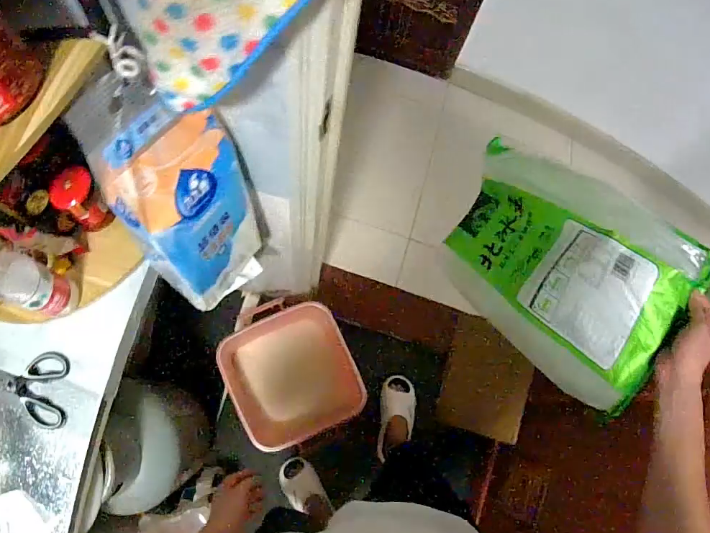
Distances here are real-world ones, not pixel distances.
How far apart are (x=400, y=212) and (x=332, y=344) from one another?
0.618m

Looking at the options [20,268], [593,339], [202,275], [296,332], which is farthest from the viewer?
[296,332]

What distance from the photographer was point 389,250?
5.050 ft

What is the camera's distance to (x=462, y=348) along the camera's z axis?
1.362m

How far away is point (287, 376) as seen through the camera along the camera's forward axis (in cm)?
116.7

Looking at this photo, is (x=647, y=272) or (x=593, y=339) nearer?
(x=647, y=272)

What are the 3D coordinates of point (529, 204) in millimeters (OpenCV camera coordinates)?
(305, -115, 730)

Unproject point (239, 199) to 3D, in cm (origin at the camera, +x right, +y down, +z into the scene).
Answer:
(-15.9, -9.6, 60.1)

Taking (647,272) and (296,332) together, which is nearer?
(647,272)

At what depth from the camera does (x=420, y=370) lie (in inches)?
55.31

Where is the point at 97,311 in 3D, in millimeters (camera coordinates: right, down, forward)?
(-386, 57, 586)

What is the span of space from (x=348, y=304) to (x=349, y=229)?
0.923ft

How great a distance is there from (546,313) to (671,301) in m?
0.190

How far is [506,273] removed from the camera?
0.724 metres

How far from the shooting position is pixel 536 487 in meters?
1.145

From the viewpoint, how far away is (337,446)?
131.2 cm

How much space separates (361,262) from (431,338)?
1.168 ft

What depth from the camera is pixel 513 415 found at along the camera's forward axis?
1.226m

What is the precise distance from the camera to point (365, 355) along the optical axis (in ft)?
4.925

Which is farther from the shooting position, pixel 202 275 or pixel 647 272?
pixel 202 275

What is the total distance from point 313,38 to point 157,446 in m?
0.827

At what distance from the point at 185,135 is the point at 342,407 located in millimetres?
888

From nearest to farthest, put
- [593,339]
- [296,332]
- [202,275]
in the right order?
1. [593,339]
2. [202,275]
3. [296,332]
